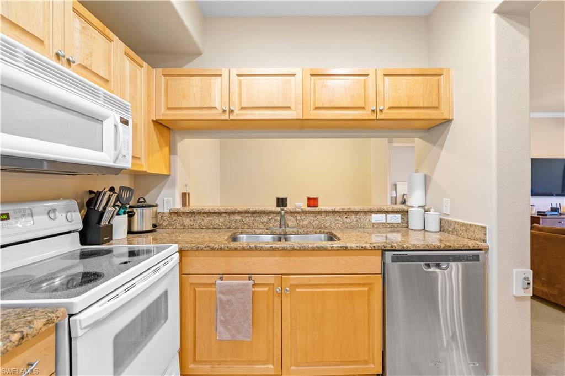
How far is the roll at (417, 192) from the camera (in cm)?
219.3
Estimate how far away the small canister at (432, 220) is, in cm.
198.7
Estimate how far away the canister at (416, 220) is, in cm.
205.4
